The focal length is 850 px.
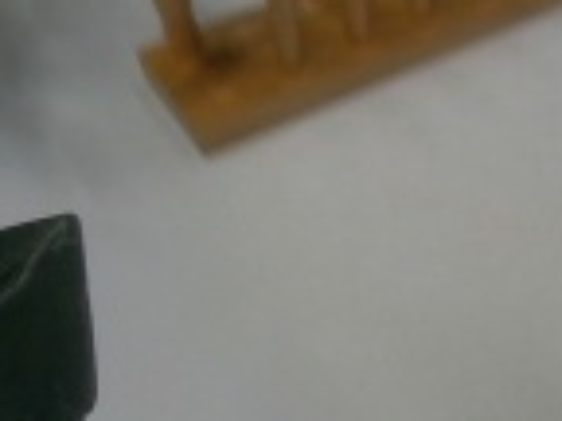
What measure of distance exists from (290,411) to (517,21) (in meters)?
0.207

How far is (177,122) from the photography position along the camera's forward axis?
34.6 cm

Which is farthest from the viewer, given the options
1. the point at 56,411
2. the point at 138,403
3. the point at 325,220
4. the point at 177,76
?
the point at 177,76

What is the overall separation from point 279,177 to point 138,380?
0.092 meters

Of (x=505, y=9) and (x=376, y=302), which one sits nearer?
(x=376, y=302)

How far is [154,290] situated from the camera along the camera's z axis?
0.278 m

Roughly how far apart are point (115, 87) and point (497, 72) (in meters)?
0.161

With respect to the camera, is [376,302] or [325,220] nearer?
[376,302]

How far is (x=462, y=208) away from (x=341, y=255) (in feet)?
0.144

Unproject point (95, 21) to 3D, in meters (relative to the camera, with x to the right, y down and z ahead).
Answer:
(-0.086, -0.091, 0.422)

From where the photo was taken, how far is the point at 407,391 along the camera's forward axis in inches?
9.02

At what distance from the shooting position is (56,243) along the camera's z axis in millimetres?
84

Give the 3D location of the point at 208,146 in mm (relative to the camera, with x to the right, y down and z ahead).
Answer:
(-25, -24, 322)

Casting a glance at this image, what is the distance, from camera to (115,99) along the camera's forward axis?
36.8 cm

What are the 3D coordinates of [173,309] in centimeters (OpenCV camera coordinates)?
(-3.2, 3.1, 27.0)

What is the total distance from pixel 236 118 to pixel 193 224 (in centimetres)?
4.6

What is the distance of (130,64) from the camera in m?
0.387

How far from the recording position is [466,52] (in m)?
0.347

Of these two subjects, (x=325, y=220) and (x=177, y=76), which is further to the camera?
(x=177, y=76)

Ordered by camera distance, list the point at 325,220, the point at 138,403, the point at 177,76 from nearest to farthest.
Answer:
the point at 138,403, the point at 325,220, the point at 177,76

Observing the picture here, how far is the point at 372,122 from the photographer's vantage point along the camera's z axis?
323 mm

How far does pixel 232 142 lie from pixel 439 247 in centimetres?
9.7

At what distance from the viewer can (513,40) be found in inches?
13.68
